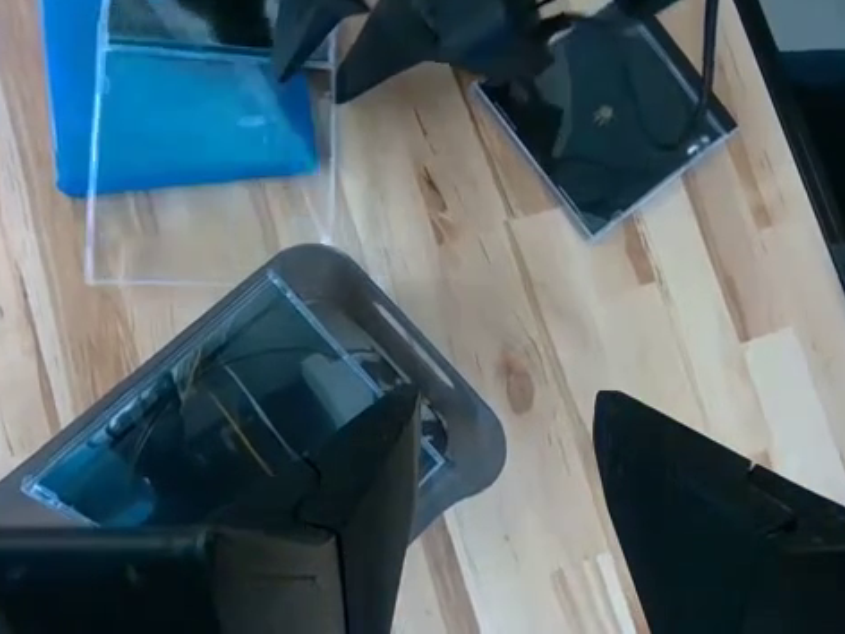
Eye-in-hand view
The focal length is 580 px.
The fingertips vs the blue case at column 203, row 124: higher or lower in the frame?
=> Lower
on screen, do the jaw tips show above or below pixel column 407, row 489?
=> Above
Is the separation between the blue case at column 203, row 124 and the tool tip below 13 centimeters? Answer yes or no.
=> No
